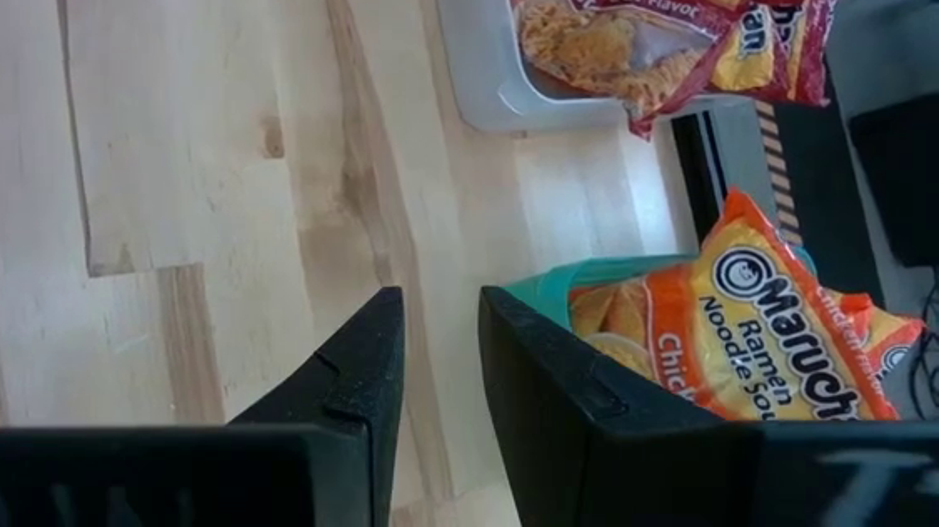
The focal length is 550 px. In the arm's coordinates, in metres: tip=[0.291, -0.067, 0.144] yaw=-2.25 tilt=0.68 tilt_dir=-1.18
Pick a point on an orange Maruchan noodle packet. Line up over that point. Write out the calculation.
Orange Maruchan noodle packet: at (726, 326)
Where the gripper would land: (302, 336)
Offset right in the image ≈ 0.168 m
Offset up in the image ≈ 0.004 m
Image right, in the arm's axes = (cos(yaw), sin(yaw)) = (cos(-2.25), sin(-2.25)) = (-0.628, -0.778)
Image up, in the arm's axes = (-sin(yaw), cos(yaw)) = (0.778, -0.628)
Move = offset right × image right + offset up × image up = 0.168 × (-0.628, -0.778) + 0.004 × (0.778, -0.628) = (-0.102, -0.133) m
New position = tip + move = (0.291, -0.067) + (-0.102, -0.133) = (0.189, -0.200) m
Distance to move = √((-0.102)² + (-0.133)²) = 0.168 m
Lined up to begin with (within 0.02 m)? 0.168 ≥ 0.02, so no
